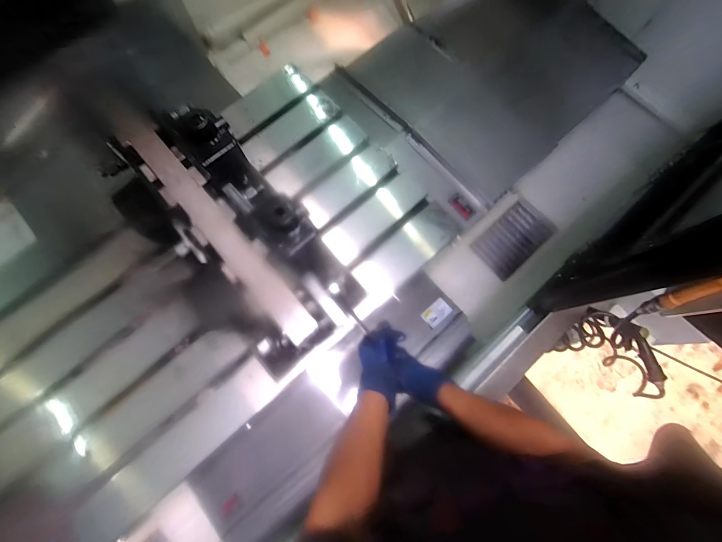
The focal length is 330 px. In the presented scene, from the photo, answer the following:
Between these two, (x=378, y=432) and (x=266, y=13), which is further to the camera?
(x=266, y=13)

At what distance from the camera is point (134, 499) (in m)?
0.613

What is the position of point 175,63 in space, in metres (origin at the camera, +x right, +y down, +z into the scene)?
(-0.797, -0.892, 1.418)

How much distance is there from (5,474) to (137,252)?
50.1 centimetres

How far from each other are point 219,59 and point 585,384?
2222 millimetres

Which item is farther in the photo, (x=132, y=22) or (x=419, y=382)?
(x=132, y=22)

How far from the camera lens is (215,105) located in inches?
60.00

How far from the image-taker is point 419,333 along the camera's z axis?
98.9cm

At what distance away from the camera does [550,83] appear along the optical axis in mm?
1062

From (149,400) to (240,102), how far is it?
0.683 meters

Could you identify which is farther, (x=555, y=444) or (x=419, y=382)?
(x=419, y=382)

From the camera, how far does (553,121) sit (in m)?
1.121

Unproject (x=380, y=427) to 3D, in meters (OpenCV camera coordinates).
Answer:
(0.026, 0.207, 0.436)

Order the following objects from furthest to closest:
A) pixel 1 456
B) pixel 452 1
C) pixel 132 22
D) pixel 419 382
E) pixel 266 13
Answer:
pixel 266 13
pixel 132 22
pixel 452 1
pixel 1 456
pixel 419 382

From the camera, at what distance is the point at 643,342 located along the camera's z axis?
711 millimetres

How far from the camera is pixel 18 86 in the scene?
113.9 centimetres

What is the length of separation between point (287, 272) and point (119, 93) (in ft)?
4.762

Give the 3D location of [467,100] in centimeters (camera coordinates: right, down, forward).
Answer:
(41.1, -66.1, 127.5)

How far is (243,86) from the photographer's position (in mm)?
1596

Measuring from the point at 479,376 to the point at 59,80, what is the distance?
1738 millimetres

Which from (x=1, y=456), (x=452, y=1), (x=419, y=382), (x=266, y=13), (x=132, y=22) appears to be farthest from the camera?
(x=266, y=13)

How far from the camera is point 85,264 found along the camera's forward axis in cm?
70.1

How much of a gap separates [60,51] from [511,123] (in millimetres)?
1656
